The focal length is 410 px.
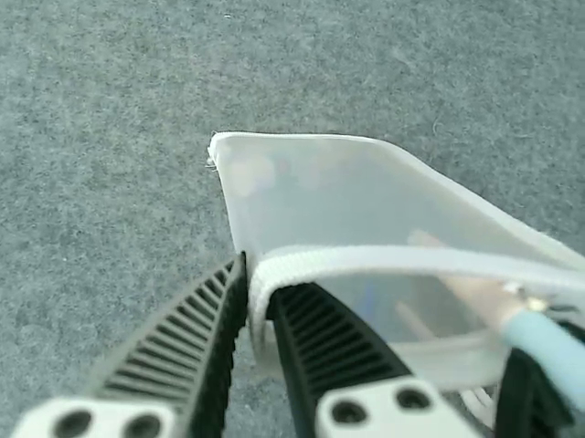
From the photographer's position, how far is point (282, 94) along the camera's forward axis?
11.70 inches

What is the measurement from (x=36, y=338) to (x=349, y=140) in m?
0.241

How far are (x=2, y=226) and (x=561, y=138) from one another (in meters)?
0.391

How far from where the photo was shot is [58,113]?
27.7 centimetres

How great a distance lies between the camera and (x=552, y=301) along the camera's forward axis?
12.6cm

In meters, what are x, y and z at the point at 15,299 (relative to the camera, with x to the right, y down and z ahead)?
(-0.170, 0.048, 0.253)

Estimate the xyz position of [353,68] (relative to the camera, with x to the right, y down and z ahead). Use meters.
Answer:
(0.045, -0.113, 0.306)

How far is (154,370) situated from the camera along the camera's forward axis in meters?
0.087

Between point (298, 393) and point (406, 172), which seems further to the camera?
point (406, 172)

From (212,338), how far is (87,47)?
272 millimetres

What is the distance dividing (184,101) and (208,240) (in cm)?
10.0

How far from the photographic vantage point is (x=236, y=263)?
0.132 meters

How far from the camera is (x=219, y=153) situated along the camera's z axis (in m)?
0.282

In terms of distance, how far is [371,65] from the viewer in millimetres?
308

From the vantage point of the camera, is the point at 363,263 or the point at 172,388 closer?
the point at 172,388

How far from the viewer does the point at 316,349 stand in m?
0.093

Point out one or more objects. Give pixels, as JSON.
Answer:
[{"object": "translucent white pouch", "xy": [347, 202]}]
